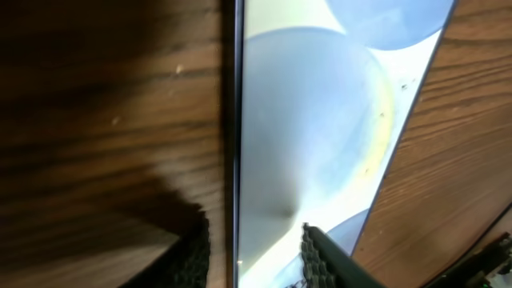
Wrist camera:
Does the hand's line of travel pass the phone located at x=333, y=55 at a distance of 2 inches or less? no
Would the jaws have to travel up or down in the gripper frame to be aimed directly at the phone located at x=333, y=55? up
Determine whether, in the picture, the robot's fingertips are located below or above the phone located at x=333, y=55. below
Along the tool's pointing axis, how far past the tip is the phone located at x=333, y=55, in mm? approximately 11 millimeters
